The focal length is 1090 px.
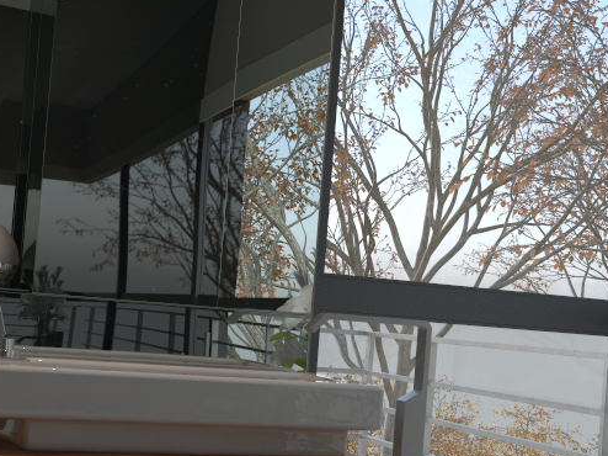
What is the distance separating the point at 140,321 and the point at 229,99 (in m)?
0.52

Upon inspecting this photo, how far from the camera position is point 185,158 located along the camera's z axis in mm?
2359

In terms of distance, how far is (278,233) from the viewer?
8.03ft

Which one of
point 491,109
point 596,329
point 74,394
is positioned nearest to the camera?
point 74,394

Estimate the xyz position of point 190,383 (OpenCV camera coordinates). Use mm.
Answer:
(-203, 278, 1940)

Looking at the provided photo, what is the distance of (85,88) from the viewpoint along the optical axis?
7.51 ft

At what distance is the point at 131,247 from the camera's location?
2305 mm

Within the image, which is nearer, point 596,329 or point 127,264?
point 127,264

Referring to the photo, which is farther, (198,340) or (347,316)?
(198,340)

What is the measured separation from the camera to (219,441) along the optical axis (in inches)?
78.9

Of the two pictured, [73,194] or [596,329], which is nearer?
[73,194]

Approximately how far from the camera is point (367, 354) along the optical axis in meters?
8.56

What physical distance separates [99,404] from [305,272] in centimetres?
72

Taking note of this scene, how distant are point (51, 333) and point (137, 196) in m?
0.34

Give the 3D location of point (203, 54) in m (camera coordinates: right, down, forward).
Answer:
(-0.22, -0.37, 2.39)

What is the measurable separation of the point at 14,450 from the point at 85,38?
2.89 feet

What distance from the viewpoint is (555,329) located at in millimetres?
2736

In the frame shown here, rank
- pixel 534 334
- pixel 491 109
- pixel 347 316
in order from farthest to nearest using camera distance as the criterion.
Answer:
pixel 491 109, pixel 534 334, pixel 347 316

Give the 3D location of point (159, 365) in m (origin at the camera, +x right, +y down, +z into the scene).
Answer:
(-0.30, 0.28, 2.22)

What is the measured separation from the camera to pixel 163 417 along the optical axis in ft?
6.29

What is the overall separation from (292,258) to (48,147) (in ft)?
1.92

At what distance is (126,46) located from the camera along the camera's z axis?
91.5 inches

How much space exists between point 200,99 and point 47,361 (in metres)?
0.65
